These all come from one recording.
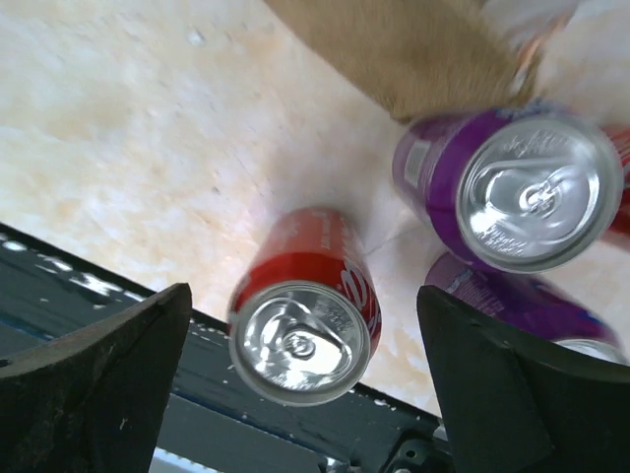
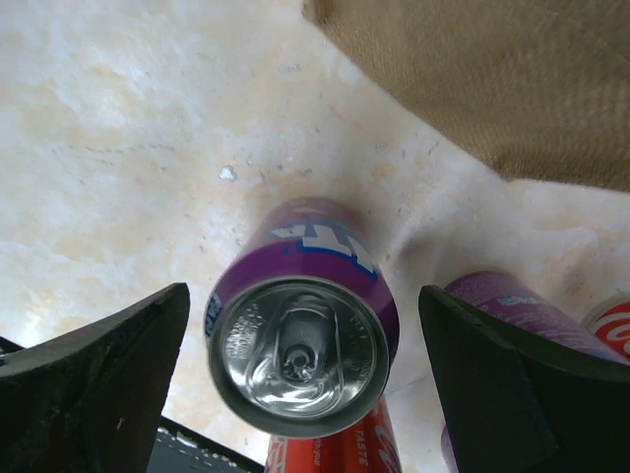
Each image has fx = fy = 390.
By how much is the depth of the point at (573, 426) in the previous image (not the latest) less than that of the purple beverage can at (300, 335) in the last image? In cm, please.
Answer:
4.8
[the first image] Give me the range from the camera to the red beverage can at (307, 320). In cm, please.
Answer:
14.2
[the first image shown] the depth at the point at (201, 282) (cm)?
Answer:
26.6
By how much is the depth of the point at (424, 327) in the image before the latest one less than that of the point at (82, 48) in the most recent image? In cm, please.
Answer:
5.7
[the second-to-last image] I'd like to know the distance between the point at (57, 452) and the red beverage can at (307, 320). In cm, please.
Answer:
8.5
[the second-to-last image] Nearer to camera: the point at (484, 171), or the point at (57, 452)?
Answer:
point at (57, 452)
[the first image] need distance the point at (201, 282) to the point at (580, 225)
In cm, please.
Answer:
21.9
